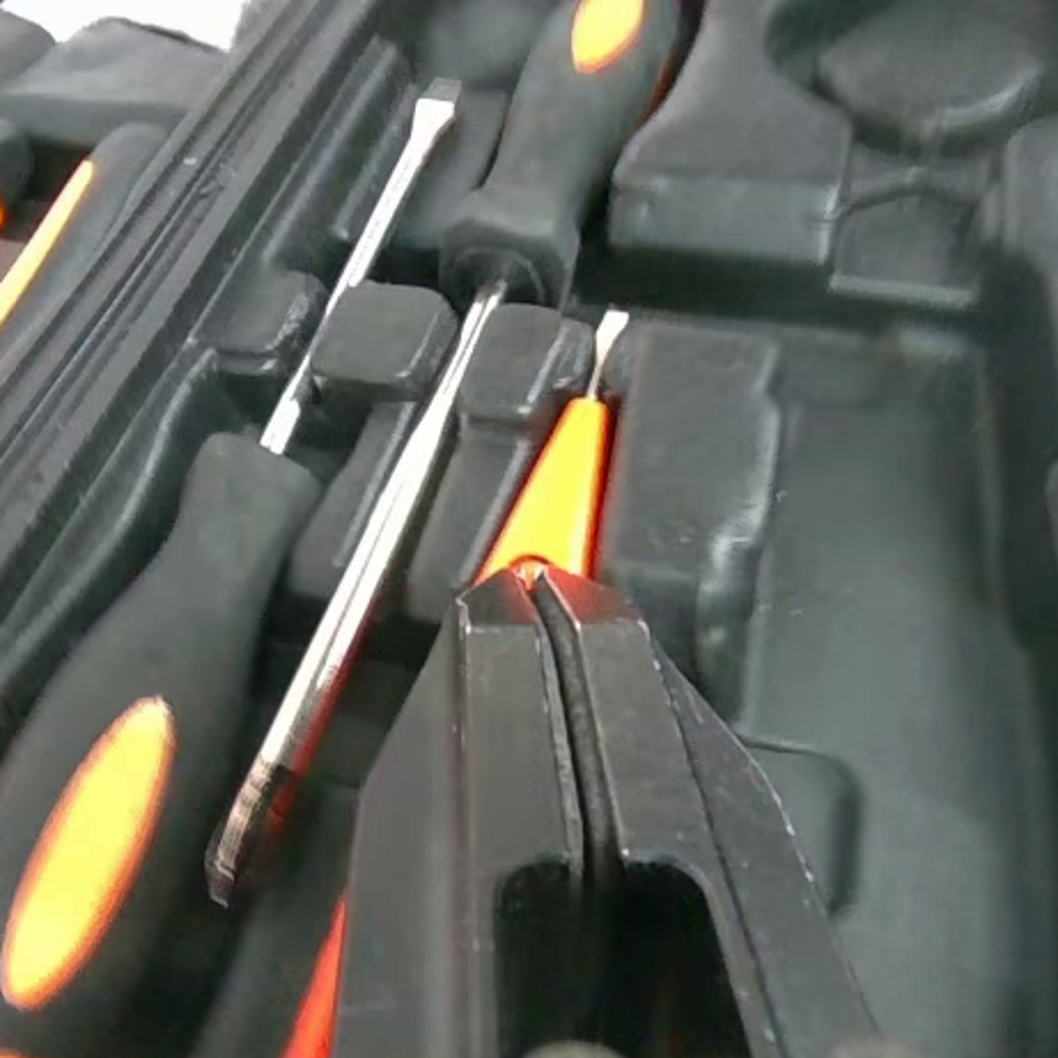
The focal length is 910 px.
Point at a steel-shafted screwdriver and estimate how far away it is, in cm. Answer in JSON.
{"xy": [30, 942], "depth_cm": 8.5}
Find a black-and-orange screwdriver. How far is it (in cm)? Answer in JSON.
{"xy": [551, 529], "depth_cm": 10.6}
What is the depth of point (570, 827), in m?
0.071
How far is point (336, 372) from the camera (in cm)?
12.1
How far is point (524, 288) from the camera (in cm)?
13.3
